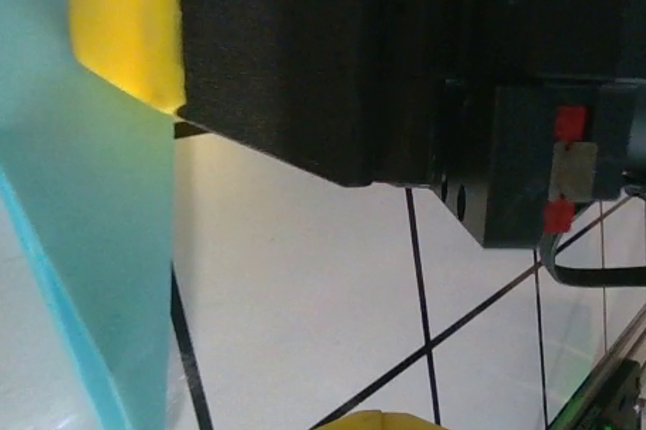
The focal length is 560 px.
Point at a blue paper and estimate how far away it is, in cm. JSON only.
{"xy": [78, 153], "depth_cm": 12.2}
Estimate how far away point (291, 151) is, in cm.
9.7
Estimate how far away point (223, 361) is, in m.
0.154
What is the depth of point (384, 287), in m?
0.203
